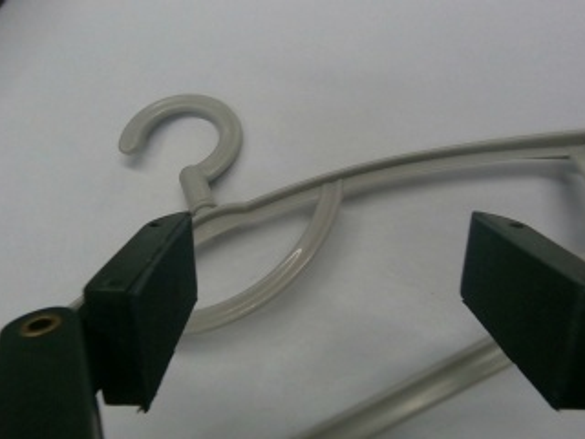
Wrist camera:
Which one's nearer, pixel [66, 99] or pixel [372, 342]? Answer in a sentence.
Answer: It looks like pixel [372, 342] is nearer.
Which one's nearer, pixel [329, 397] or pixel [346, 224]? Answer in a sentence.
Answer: It looks like pixel [329, 397] is nearer.
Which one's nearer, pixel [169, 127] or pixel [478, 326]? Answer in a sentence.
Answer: It looks like pixel [478, 326] is nearer.
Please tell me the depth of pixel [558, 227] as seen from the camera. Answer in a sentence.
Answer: That's 6.6 inches.
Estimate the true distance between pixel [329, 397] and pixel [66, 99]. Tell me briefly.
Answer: Roughly 9.2 inches.
